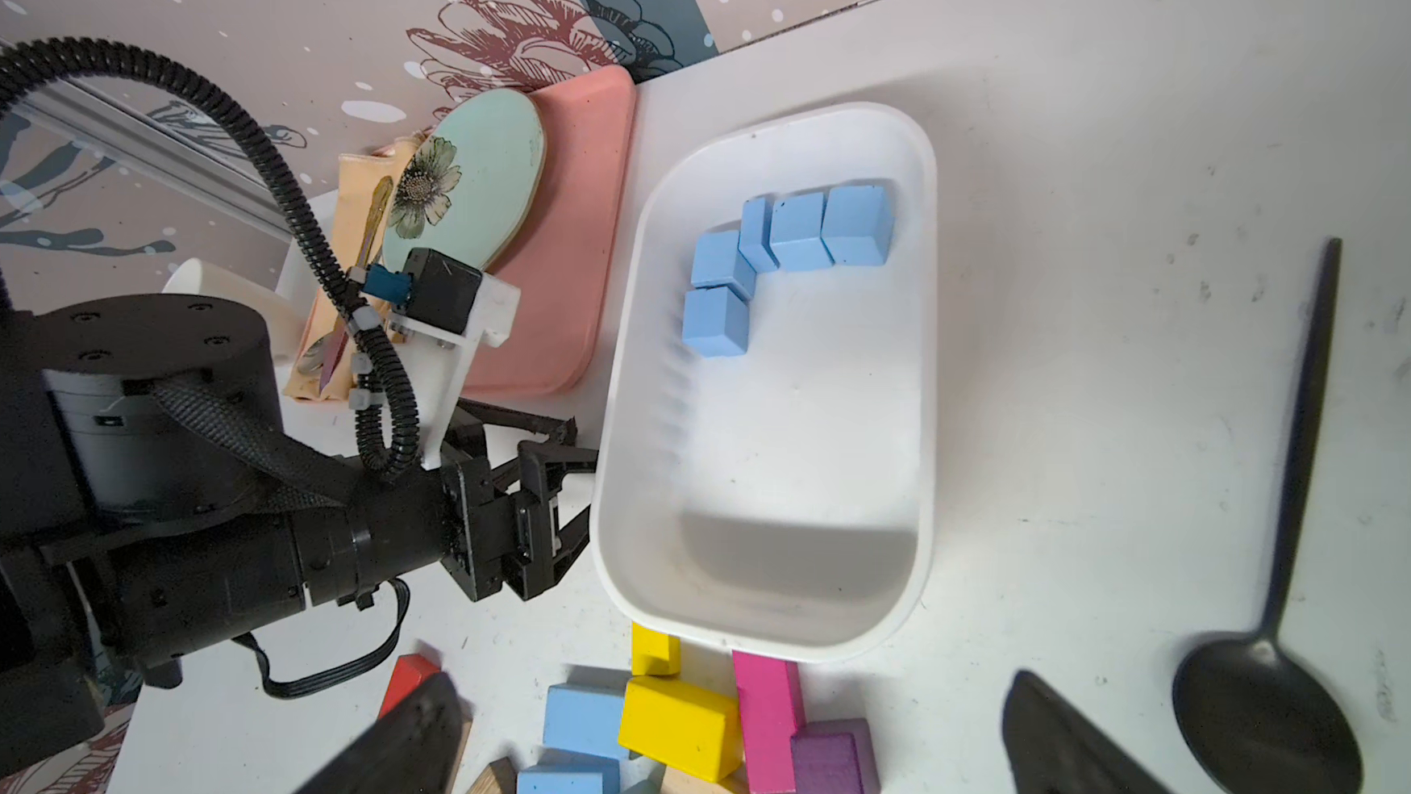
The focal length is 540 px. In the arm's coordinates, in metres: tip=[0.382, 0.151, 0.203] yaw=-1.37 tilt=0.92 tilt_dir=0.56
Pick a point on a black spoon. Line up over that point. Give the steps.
Black spoon: at (1265, 726)
Spot straight below the gripper: (904, 651)
Offset right in the image ≈ 0.122 m
Offset up in the image ≈ -0.019 m
Image right, in the arm's axes = (cos(yaw), sin(yaw)) = (cos(-1.37), sin(-1.37)) = (0.199, -0.980)
Image up, in the arm's axes = (-sin(yaw), cos(yaw)) = (0.980, 0.199)
Move = offset right × image right + offset up × image up = 0.122 × (0.199, -0.980) + (-0.019) × (0.980, 0.199) = (0.006, -0.123) m
New position = tip + move = (0.382, 0.151) + (0.006, -0.123) = (0.388, 0.028) m
Length of the move = √(0.006² + (-0.123)²) = 0.123 m
Lined up to begin with (within 0.02 m)? 0.123 ≥ 0.02, so no
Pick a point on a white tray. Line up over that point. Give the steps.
White tray: at (765, 478)
Spot straight below the gripper: (904, 651)
Offset right in the image ≈ -0.067 m
Offset up in the image ≈ 0.082 m
Image right, in the arm's axes = (cos(yaw), sin(yaw)) = (cos(-1.37), sin(-1.37)) = (0.199, -0.980)
Image up, in the arm's axes = (-sin(yaw), cos(yaw)) = (0.980, 0.199)
Move = offset right × image right + offset up × image up = -0.067 × (0.199, -0.980) + 0.082 × (0.980, 0.199) = (0.067, 0.082) m
New position = tip + move = (0.382, 0.151) + (0.067, 0.082) = (0.449, 0.233) m
Length of the move = √(0.067² + 0.082²) = 0.106 m
Lined up to begin with (within 0.02 m)? 0.106 ≥ 0.02, so no
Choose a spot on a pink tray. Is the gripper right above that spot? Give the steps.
Pink tray: at (555, 259)
Spot straight below the gripper: (904, 651)
Offset right in the image ≈ -0.240 m
Offset up in the image ≈ 0.260 m
Image right, in the arm's axes = (cos(yaw), sin(yaw)) = (cos(-1.37), sin(-1.37)) = (0.199, -0.980)
Image up, in the arm's axes = (-sin(yaw), cos(yaw)) = (0.980, 0.199)
Move = offset right × image right + offset up × image up = -0.240 × (0.199, -0.980) + 0.260 × (0.980, 0.199) = (0.207, 0.287) m
New position = tip + move = (0.382, 0.151) + (0.207, 0.287) = (0.589, 0.438) m
Length of the move = √(0.207² + 0.287²) = 0.354 m
Lined up (within 0.02 m)? 0.354 ≥ 0.02, so no
